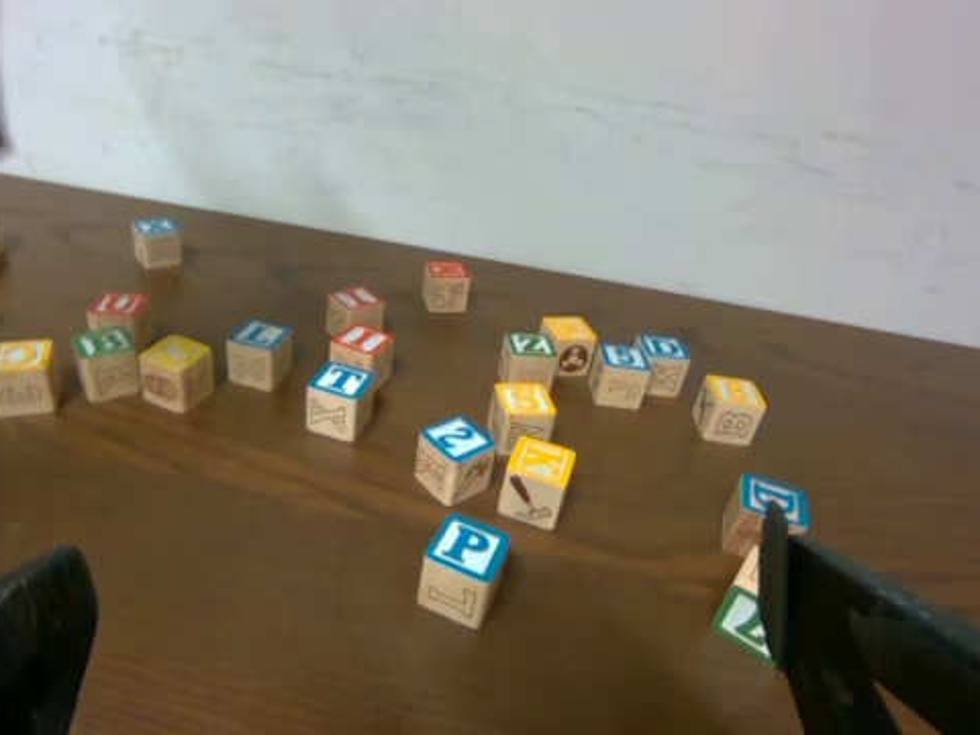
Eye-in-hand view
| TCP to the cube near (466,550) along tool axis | 14.7 cm |
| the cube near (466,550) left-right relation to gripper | right |
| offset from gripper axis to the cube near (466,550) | 1.7 cm to the right; 11.3 cm down |
